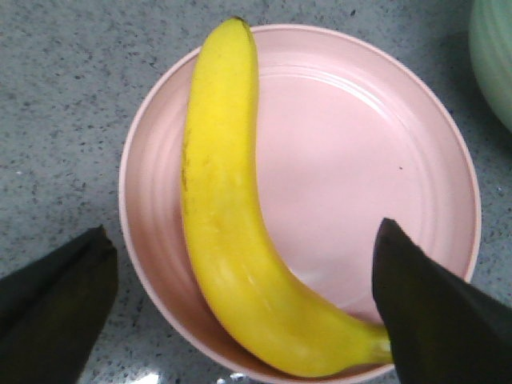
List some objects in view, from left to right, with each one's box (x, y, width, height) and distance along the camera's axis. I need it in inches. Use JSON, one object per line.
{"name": "pink bowl", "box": [119, 25, 362, 358], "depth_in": 9.5}
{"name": "yellow banana", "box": [182, 18, 208, 359], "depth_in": 6.6}
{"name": "green bowl", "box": [469, 0, 43, 131], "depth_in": 8.4}

